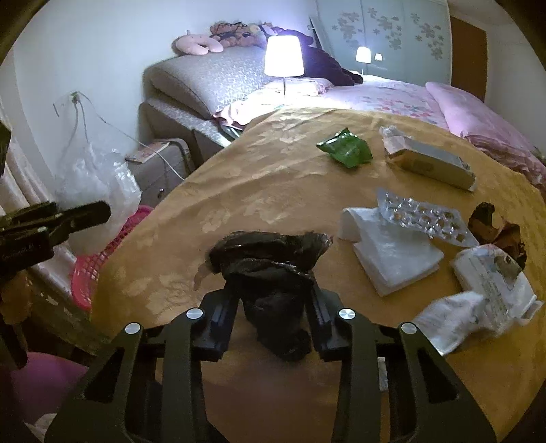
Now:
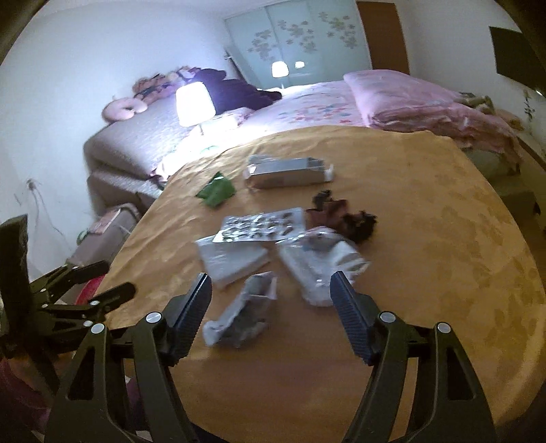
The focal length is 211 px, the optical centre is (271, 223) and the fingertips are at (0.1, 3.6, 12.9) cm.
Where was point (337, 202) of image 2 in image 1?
[513, 225]
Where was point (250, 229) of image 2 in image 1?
[418, 218]
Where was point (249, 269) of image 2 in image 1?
[423, 274]
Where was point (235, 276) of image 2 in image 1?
[410, 282]
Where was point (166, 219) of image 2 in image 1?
[263, 162]
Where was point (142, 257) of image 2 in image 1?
[221, 205]
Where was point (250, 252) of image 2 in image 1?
[428, 251]
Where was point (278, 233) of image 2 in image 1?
[453, 237]
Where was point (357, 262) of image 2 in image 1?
[533, 299]
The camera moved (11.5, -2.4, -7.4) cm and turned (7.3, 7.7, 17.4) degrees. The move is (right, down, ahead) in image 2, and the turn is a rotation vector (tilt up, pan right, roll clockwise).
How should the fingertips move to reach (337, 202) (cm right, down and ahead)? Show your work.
Match in image 1: (513, 225)
Lens distortion: too large to triangulate
Estimated depth ≈ 18.1 cm
Right of the camera ≈ 5.9 cm
Down from the camera ≈ -1.9 cm
Offset = (right, down, depth) - fingertips = (5.9, -1.9, 18.1) - (0.1, 3.6, 12.9) = (5.8, -5.5, 5.2) cm
Would the fingertips close on that exact spot? no
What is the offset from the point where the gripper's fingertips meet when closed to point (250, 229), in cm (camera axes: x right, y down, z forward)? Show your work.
Match in image 1: (418, 218)
Lens distortion: too large to triangulate
Estimated depth ≈ 22.5 cm
Right of the camera = (x - centre x) * depth / focal length = (250 - 271) * 22.5 / 211 = -2.2 cm
Down from the camera = (y - centre y) * depth / focal length = (229 - 223) * 22.5 / 211 = 0.6 cm
Offset = (right, down, depth) - fingertips = (-2.2, 0.6, 22.5) - (0.1, 3.6, 12.9) = (-2.3, -3.0, 9.6) cm
Would the fingertips close on that exact spot? no
